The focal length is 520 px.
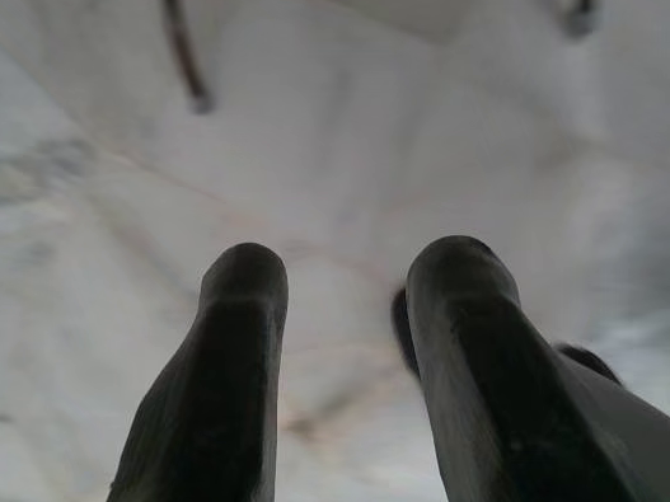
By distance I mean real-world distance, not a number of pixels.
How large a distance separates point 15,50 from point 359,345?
66.0cm

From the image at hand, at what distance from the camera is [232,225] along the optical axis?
2.059 feet

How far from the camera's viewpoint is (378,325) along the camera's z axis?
1.989 feet

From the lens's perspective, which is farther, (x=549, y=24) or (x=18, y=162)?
(x=18, y=162)

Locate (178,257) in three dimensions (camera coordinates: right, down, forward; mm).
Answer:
(-193, 8, 639)

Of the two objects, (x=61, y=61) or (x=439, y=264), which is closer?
(x=439, y=264)

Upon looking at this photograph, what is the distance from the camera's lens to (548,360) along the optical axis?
68mm

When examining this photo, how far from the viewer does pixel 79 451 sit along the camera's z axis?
71.1 cm

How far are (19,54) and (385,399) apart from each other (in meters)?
0.71

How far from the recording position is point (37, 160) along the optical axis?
2.309 feet

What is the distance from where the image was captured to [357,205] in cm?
60.5

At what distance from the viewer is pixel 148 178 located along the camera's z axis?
64.3cm

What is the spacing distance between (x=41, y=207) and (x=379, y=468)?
1.814ft

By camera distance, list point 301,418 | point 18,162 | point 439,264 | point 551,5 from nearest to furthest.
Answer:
point 439,264, point 551,5, point 301,418, point 18,162

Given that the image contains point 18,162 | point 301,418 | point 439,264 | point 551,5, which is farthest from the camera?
point 18,162

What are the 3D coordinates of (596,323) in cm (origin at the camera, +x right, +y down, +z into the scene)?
(27.4, 7.6, 56.6)

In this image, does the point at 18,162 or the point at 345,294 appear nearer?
the point at 345,294

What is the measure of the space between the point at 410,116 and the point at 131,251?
14.81 inches

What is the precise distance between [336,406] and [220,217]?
10.30 inches

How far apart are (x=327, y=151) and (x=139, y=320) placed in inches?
12.54

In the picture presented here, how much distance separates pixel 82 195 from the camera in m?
0.67

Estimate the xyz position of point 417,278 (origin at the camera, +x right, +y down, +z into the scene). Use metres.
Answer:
(0.015, 0.005, 0.099)

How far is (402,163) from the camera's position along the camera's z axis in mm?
595
